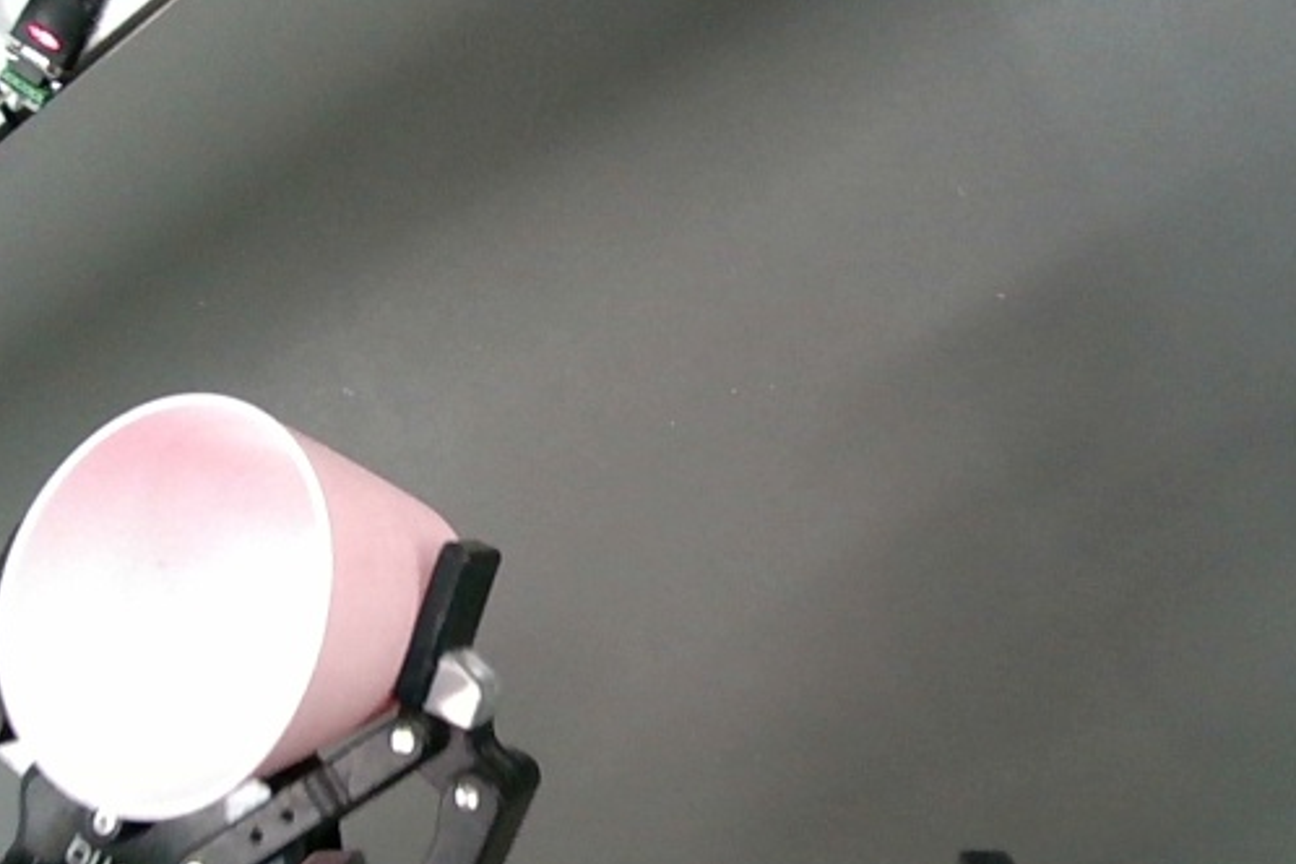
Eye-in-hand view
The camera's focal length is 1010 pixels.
<question>please estimate depth for the pink cup
(a) 23cm
(b) 40cm
(c) 7cm
(d) 13cm</question>
<answer>a</answer>
<question>Tell me the width of the pink cup in the real world.
(a) 8cm
(b) 15cm</question>
<answer>a</answer>
